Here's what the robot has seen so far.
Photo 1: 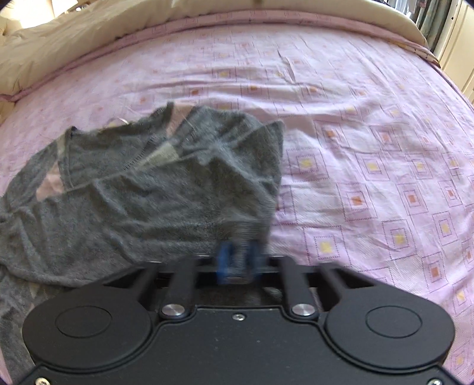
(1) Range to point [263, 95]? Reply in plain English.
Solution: Point [263, 95] lies at roughly 27.4 cm from the camera.
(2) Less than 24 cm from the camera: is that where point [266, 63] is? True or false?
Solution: False
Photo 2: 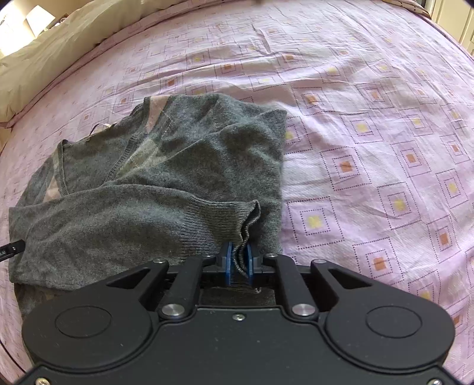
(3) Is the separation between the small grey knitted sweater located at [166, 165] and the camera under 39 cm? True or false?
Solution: True
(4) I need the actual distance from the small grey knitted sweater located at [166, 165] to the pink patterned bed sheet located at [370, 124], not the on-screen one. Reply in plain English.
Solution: distance from the small grey knitted sweater located at [166, 165] to the pink patterned bed sheet located at [370, 124] is roughly 21.2 cm
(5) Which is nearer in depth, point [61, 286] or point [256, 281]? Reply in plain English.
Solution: In the comparison between point [61, 286] and point [256, 281], the closer to the camera is point [256, 281].
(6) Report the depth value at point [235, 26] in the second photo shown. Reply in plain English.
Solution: The distance between the lens and point [235, 26] in the second photo shown is 31.1 cm.
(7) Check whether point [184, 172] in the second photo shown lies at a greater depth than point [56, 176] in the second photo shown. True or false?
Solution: False
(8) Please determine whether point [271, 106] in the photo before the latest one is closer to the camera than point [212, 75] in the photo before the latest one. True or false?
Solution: True
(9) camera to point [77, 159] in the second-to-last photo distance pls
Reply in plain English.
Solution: The distance between the camera and point [77, 159] in the second-to-last photo comes out to 23.8 cm.
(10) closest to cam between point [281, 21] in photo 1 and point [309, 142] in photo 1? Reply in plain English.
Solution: In the comparison between point [281, 21] in photo 1 and point [309, 142] in photo 1, the closer to the camera is point [309, 142] in photo 1.
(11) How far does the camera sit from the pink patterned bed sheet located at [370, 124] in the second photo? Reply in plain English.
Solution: The depth at the pink patterned bed sheet located at [370, 124] in the second photo is 19.4 cm.
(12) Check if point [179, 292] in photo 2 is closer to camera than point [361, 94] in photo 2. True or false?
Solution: True
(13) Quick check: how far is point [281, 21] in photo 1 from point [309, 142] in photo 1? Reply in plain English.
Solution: In the real scene, point [281, 21] in photo 1 and point [309, 142] in photo 1 are separated by 42.5 cm, point to point.
